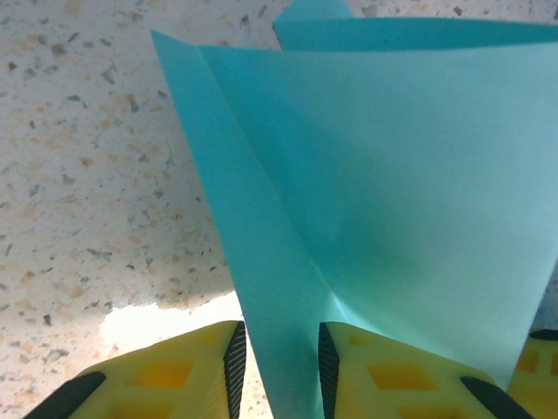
| depth reading for the paper at (393, 175) (centimeters) | 10 |
| lens-to-spot at (467, 186) distance (centimeters) | 11 |
| measured depth of the spot at (346, 19) (centimeters) | 10 |
| viewer distance to the spot at (19, 308) (centimeters) | 10 |
